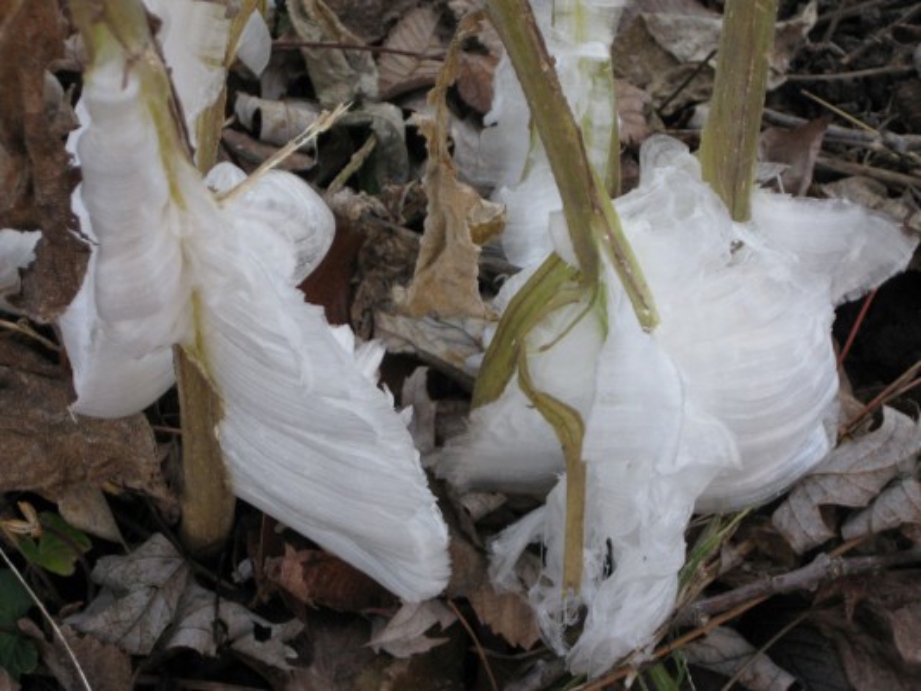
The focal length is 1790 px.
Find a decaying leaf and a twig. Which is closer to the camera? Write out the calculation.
Decaying leaf: pixel (450, 220), depth ≈ 33.9 cm
Twig: pixel (795, 583), depth ≈ 38.9 cm
Compare the depths: 33.9 < 38.9
Answer: decaying leaf
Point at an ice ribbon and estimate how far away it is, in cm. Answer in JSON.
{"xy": [678, 391], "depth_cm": 32.9}
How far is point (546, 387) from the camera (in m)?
0.35
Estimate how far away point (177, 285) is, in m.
0.30
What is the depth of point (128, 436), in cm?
37.4
